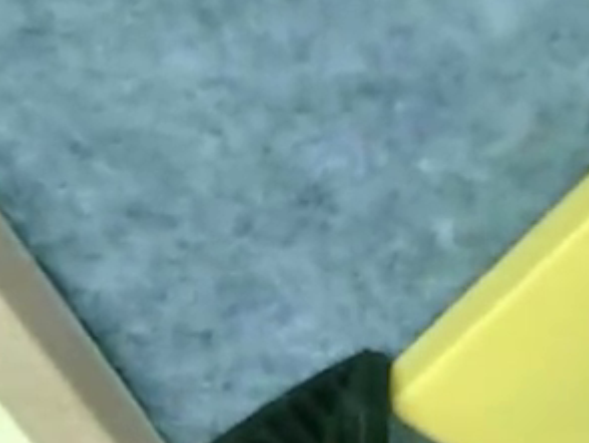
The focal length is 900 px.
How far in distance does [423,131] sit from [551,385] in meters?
0.034

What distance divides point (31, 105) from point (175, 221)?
0.020 meters

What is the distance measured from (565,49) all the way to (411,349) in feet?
0.137

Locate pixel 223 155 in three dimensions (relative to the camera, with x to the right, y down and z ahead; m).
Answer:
(-0.008, -0.007, 0.104)

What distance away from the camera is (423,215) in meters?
0.105

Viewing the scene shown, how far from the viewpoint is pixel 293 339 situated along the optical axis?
11.6cm

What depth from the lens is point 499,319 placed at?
10.0 cm

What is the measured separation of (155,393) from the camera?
12.3 centimetres

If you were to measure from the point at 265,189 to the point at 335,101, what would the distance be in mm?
14

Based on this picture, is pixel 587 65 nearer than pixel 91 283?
Yes

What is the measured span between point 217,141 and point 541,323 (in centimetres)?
4.2

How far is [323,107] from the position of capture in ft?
0.327

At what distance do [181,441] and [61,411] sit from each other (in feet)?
0.062

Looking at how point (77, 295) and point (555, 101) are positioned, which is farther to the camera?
point (77, 295)

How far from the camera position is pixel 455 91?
0.317ft

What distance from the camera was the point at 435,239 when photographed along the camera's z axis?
0.106 meters

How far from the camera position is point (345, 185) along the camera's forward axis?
0.104 m

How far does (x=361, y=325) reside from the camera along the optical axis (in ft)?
0.373

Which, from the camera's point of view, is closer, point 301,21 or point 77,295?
point 301,21

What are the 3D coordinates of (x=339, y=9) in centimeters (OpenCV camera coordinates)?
(0.5, -2.2, 9.4)

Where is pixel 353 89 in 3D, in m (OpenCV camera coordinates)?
(0.006, -0.014, 0.098)
